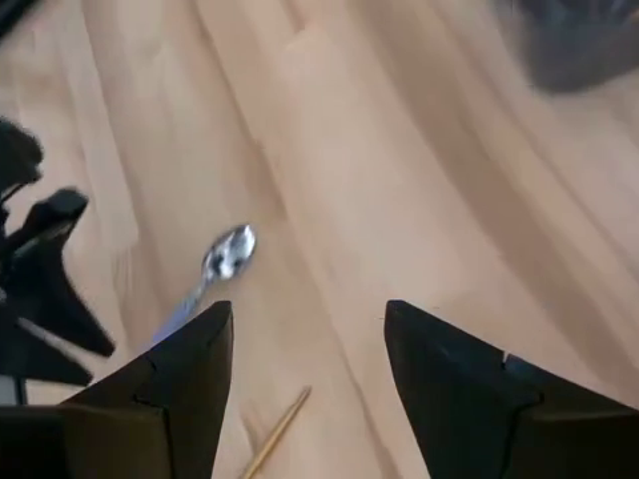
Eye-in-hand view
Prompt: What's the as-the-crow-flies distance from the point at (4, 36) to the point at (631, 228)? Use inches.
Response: 29.2

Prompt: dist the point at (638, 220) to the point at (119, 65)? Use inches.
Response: 18.4

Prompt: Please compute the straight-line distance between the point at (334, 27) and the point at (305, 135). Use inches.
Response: 3.6

